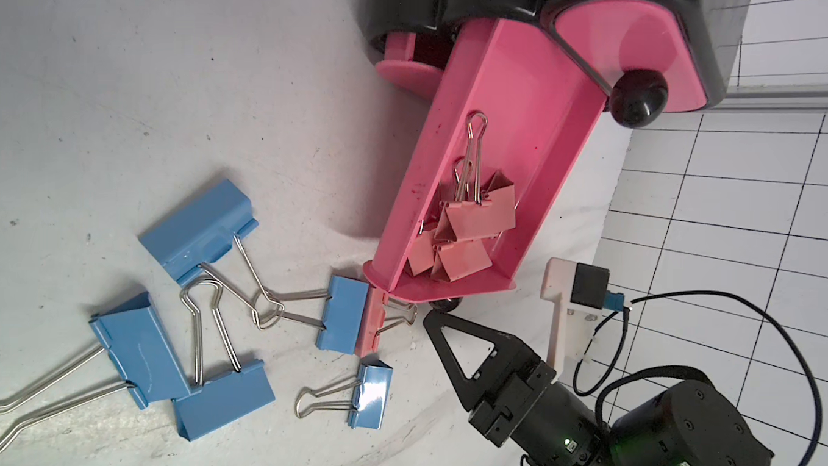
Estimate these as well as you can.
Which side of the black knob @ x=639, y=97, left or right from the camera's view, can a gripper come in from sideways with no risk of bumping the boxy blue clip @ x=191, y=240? Right
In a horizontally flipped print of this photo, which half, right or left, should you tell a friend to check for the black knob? Left
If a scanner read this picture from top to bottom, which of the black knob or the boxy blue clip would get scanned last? The boxy blue clip
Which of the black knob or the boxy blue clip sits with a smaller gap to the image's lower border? The boxy blue clip
